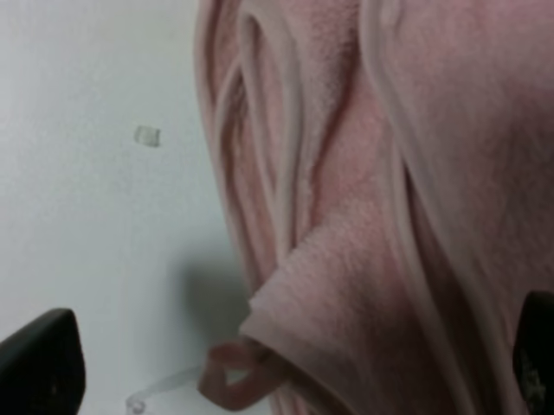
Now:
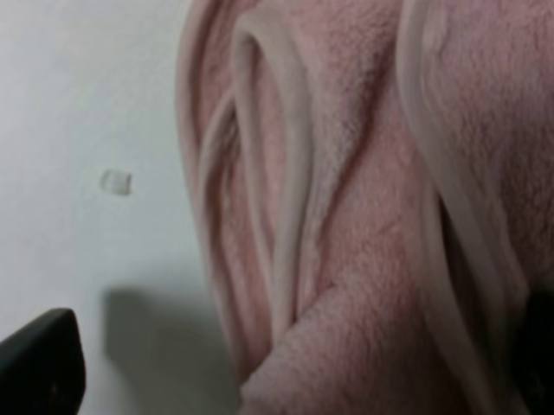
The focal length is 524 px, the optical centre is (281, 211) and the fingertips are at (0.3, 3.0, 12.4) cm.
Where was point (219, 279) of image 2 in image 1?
[234, 214]
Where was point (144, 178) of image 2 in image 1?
[170, 134]
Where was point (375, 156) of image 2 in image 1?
[355, 111]
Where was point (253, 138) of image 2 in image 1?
[257, 99]
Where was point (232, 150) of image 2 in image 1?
[241, 108]
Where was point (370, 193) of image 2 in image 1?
[353, 142]
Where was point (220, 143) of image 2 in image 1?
[231, 101]
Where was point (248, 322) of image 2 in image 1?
[259, 250]
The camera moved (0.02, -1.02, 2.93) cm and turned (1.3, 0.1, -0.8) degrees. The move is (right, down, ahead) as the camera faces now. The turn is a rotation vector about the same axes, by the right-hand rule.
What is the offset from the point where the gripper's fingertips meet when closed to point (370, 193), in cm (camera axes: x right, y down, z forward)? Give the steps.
Same point in image 1: (353, 142)
Lens distortion: small
Without the rotation = (353, 142) rotated by (-1.3, -0.1, 0.8) degrees = (353, 155)
Disparity in y = 155 - 193 = -38 px
Pixels from centre = 155 - 211 = -56 px
Depth = (focal length · move down - pixels from centre · move ahead) / disparity = (524 · (-1.02) - (-56) · 2.93) / (-38) = (-534.48 - (-164.08)) / (-38) = -370.4 / (-38) = 9.7 cm
Right of the camera = (x - centre x) · depth / focal length = (370 - 281) · 9.7 / 524 = 1.6 cm
Down from the camera = (y - centre y) · depth / focal length = (193 - 211) · 9.7 / 524 = -0.3 cm
Offset = (right, down, depth) - fingertips = (1.6, -0.3, 9.7) - (0.3, 3.0, 12.4) = (1.3, -3.3, -2.7) cm
Between the fingers? no
